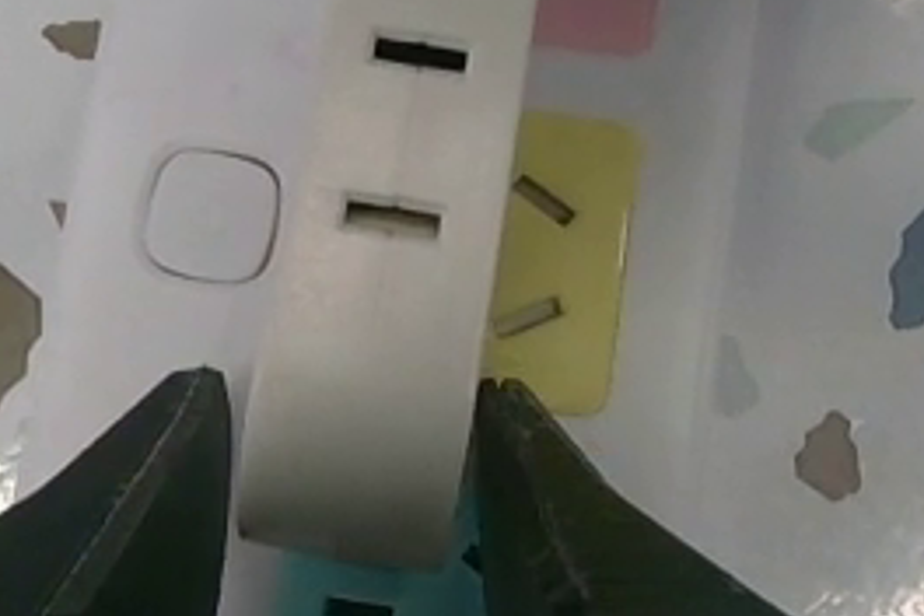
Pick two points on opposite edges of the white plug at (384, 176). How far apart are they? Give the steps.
Actual size ≈ 1.5 cm
Opposite edges: (306, 164), (507, 197)
Size in the image = √((507 − 306)² + (197 − 164)²) = 204 px
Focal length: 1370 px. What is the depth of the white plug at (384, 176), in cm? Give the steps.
Distance from the camera = focal length × actual size ÷ size in the image = 1370 × 1.5 ÷ 204 = 10.1 cm
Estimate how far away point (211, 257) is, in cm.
15.8
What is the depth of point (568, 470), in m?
0.111
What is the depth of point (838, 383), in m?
0.180
